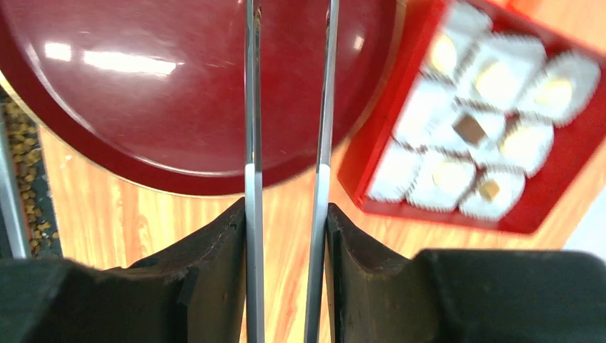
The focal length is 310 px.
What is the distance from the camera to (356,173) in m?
0.30

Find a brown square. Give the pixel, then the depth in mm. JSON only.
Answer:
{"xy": [471, 128], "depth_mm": 330}

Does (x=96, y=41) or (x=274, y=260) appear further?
(x=274, y=260)

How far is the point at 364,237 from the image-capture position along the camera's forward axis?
97mm

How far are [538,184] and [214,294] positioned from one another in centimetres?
43.0

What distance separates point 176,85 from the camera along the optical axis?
0.847 feet

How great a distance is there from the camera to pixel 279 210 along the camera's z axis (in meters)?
0.34

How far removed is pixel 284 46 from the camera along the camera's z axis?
26.4 cm

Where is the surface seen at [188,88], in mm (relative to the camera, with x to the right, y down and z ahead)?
(-95, -70, 261)

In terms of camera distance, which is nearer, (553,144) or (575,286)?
(575,286)

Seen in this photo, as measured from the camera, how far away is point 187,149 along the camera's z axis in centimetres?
28.5

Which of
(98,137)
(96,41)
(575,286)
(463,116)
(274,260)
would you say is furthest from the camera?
(274,260)

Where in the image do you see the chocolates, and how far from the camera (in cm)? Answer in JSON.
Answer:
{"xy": [493, 76], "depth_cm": 31.0}

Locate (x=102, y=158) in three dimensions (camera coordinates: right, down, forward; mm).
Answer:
(-166, -9, 255)

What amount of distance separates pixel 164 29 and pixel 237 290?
21.6 cm

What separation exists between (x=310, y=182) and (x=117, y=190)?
192 mm

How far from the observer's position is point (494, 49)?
29.8 centimetres

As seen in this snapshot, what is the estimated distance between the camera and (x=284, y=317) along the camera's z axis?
427 mm

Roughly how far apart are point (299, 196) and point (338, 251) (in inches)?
10.12
